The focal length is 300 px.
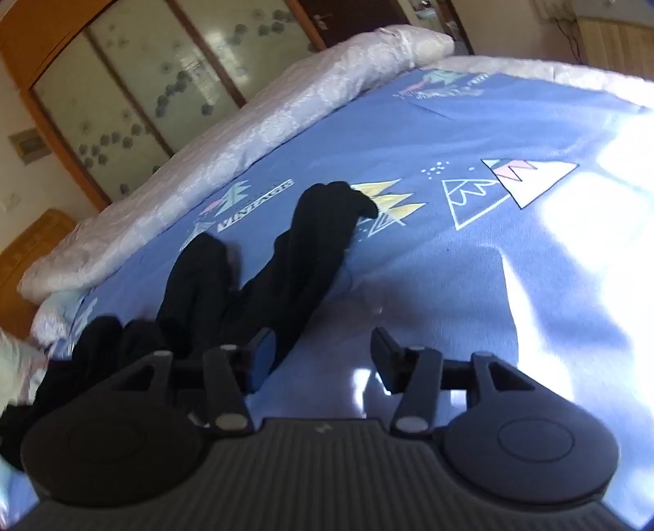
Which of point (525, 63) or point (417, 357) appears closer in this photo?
point (417, 357)

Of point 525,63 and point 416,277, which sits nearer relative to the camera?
point 416,277

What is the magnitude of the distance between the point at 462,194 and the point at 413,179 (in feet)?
0.244

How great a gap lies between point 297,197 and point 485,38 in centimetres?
177.9

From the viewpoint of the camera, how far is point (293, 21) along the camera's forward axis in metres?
1.593

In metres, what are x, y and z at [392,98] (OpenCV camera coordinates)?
(0.157, -0.360, 0.586)

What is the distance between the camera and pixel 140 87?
5.191ft

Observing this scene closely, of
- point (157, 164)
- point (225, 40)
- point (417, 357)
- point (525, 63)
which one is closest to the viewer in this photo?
point (417, 357)

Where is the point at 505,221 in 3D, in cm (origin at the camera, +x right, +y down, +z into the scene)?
(14.6, -3.3, 20.7)

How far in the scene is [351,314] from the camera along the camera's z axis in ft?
0.739

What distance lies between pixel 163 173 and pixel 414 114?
1.149 meters

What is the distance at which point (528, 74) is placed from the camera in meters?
0.377

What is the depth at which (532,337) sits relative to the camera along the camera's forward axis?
138mm

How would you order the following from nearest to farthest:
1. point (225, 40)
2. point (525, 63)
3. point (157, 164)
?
point (525, 63) → point (225, 40) → point (157, 164)

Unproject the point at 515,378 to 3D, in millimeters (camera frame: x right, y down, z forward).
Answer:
(56, 33, 70)

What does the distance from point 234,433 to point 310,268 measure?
0.610ft

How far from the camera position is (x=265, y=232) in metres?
0.411

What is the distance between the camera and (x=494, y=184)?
24.4 cm

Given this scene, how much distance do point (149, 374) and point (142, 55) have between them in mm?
2318

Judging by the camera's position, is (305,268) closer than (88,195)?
Yes

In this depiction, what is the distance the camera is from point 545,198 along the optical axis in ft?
0.652

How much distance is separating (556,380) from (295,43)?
2236 millimetres

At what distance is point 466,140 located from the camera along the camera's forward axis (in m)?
0.321
